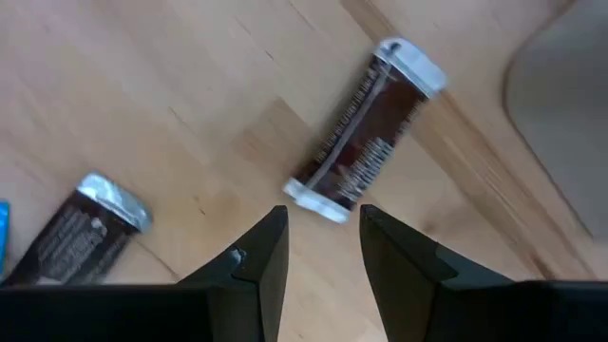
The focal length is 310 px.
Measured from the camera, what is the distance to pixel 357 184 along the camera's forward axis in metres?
0.13

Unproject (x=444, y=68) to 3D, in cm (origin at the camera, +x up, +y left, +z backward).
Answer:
(4.4, -6.2, -13.6)

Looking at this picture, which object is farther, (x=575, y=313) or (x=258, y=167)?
(x=258, y=167)

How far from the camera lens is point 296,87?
0.13 metres

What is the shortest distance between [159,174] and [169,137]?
0.66 inches

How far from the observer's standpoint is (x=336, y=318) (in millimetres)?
156

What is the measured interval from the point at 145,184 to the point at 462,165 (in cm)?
14.4

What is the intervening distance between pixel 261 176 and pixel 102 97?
0.07 metres

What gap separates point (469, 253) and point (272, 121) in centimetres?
11.9

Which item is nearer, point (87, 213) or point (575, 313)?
point (575, 313)

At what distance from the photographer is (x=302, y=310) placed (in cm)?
15.3

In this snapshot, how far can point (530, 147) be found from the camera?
147 mm

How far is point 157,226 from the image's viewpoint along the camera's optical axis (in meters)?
0.14

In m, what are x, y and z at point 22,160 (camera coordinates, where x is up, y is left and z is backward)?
(0.004, 0.114, -0.125)

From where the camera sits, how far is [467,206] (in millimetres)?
151

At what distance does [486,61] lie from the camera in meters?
0.14

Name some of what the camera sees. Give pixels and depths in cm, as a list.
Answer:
- dark bar (366, 133): 12.7 cm

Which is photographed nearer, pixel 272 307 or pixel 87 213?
pixel 272 307
